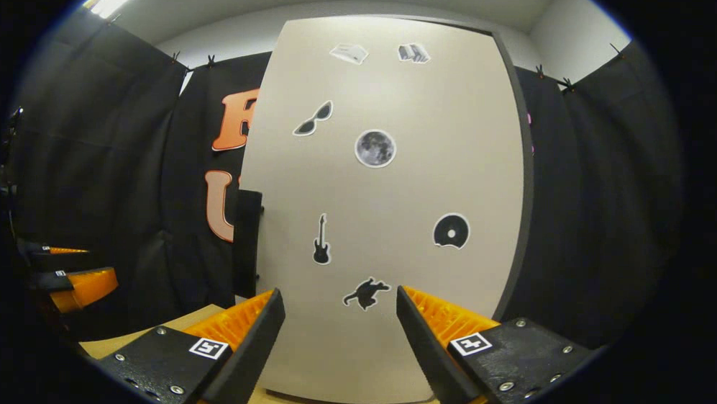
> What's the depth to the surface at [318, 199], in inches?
11.5 in.
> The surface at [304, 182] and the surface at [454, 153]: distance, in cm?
20.0 cm.
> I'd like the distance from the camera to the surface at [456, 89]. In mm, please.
266 mm.
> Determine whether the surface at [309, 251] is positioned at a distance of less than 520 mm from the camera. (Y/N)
Y.
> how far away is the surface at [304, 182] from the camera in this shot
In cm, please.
29.4 cm.
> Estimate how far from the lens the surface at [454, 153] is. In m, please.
0.269 m.
